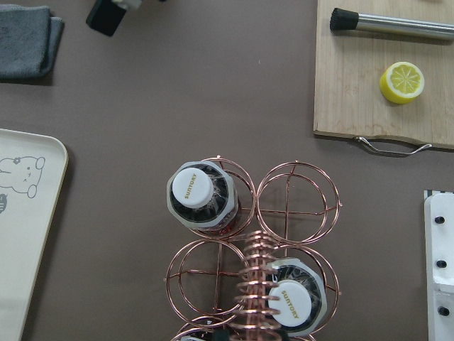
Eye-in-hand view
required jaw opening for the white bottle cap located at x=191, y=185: 33 millimeters
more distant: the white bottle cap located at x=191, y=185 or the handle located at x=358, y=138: The handle
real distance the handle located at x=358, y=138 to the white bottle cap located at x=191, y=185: 325 millimeters
